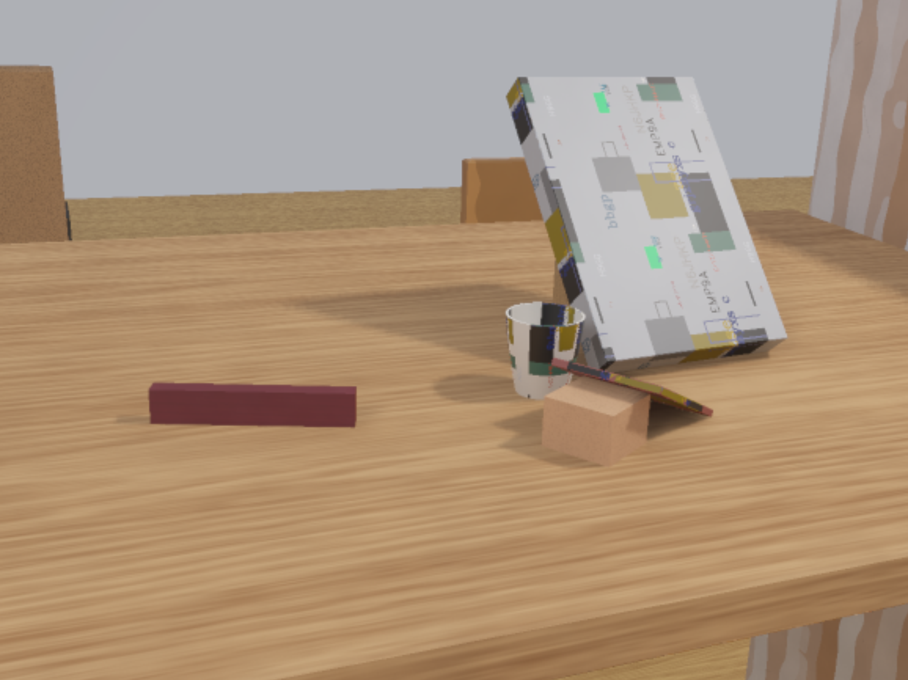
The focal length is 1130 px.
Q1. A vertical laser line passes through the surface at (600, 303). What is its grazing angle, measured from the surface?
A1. about 41 deg

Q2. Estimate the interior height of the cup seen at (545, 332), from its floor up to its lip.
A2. about 1.9in

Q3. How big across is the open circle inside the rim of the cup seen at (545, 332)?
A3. about 1.8in

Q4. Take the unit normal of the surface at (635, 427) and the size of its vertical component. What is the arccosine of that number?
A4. about 90 deg

